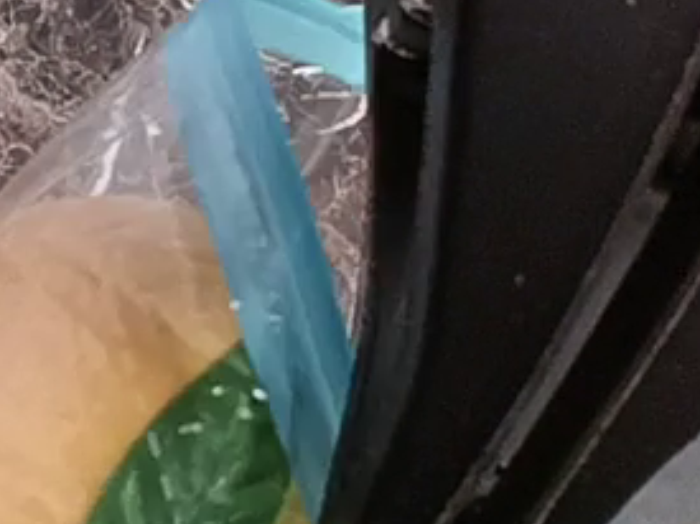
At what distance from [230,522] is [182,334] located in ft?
0.07

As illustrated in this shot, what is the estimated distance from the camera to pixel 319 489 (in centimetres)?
9.0

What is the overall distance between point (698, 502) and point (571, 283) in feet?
1.41

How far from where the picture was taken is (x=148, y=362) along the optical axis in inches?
3.67

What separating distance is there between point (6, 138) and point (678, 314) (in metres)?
0.27

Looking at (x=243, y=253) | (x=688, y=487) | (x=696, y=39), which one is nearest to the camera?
(x=696, y=39)

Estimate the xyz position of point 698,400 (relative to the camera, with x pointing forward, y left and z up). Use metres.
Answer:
(0.070, -0.030, -0.012)

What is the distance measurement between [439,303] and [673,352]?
0.066 ft

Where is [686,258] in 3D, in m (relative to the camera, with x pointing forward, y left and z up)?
(0.066, -0.026, 0.000)

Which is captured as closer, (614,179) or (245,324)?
(614,179)

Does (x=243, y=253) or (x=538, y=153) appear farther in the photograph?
(x=243, y=253)

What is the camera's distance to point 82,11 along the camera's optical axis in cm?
33.4

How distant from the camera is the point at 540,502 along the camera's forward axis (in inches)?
2.96

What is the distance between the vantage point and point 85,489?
90mm

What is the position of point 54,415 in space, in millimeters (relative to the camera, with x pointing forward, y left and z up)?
(91, 32, -17)

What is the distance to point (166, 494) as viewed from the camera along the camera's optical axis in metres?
0.09

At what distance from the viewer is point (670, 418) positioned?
0.232 feet

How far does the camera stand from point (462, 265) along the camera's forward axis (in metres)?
0.06

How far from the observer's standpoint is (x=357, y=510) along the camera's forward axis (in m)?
0.07

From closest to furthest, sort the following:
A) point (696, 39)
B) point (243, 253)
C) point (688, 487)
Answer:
1. point (696, 39)
2. point (243, 253)
3. point (688, 487)

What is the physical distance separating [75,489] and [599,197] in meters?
0.06

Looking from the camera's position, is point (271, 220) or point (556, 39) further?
point (271, 220)
